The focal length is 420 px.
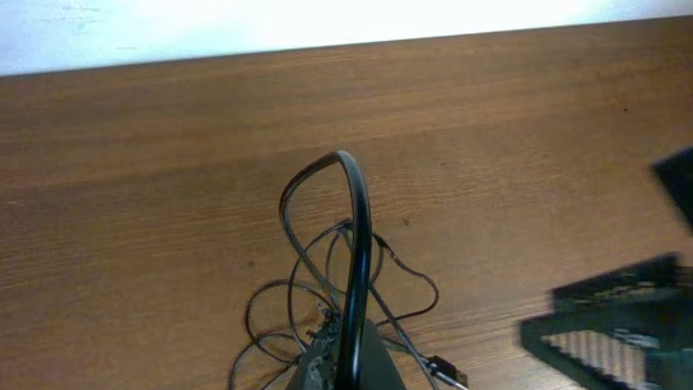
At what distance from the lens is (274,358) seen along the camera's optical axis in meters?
0.438

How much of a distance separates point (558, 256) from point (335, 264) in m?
0.287

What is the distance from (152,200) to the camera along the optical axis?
0.474m

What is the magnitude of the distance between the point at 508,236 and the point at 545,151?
14.5 centimetres

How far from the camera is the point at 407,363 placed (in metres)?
0.455

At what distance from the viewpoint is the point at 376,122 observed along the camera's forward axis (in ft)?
1.797

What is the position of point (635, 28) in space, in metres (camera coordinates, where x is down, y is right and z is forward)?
(-0.281, 0.488, 0.679)

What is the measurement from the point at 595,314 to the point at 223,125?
44.4cm

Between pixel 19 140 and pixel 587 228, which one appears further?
pixel 587 228

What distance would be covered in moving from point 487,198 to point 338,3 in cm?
31.0

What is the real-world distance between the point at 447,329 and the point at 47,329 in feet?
1.377

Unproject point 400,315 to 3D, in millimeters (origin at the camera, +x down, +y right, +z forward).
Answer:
(137, 62, 471)

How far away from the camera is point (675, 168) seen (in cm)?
19.5

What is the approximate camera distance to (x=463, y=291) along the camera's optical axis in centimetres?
49.0

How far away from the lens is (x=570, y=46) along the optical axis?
0.644 meters

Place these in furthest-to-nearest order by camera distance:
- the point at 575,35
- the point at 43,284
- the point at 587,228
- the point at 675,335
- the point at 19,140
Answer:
the point at 575,35, the point at 587,228, the point at 19,140, the point at 43,284, the point at 675,335

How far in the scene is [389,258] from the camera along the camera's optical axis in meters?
0.490

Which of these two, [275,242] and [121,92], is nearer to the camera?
[275,242]

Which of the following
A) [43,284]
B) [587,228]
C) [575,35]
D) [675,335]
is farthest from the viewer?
[575,35]

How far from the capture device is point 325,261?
47.9 cm

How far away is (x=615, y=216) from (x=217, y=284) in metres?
0.523

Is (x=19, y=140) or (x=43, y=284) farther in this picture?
(x=19, y=140)

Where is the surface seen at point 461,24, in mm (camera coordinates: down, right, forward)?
(-250, 170, 601)
